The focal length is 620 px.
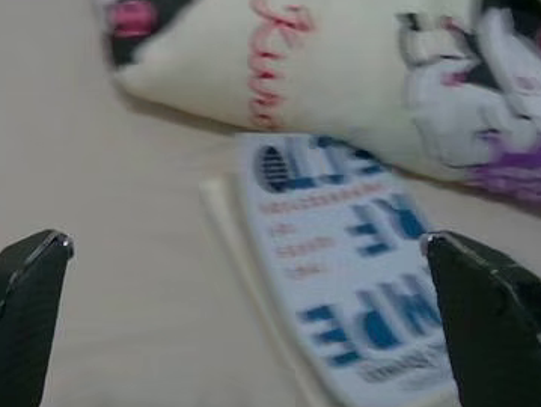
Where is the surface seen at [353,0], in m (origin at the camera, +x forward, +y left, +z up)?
(0.449, -0.060, 0.149)

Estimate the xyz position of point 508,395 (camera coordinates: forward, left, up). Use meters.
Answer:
(0.090, -0.032, -0.026)

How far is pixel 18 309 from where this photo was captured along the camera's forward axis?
0.278ft

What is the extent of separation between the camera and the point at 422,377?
388 mm

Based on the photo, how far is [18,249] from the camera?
0.098 metres

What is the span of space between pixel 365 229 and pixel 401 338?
0.081 m

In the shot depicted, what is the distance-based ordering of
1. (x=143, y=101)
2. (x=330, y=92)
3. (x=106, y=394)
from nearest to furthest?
(x=106, y=394) → (x=330, y=92) → (x=143, y=101)

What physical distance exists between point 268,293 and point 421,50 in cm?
20.0

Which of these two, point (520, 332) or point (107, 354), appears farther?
point (107, 354)

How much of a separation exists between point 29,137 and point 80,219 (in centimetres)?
9.2

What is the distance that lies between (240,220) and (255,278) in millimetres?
46

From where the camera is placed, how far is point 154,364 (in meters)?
0.404

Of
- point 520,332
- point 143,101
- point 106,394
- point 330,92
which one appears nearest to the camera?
point 520,332

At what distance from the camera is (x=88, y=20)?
1.831 feet

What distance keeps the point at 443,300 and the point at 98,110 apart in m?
0.440

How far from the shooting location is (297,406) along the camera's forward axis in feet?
1.315

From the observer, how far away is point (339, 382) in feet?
1.212

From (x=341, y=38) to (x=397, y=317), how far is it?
19.6 centimetres

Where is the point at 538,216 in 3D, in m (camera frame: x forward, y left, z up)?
(0.493, -0.202, -0.008)

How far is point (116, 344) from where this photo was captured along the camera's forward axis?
16.06 inches

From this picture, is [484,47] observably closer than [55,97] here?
Yes

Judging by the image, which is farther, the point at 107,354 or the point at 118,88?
the point at 118,88

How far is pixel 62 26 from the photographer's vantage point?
55.1 cm
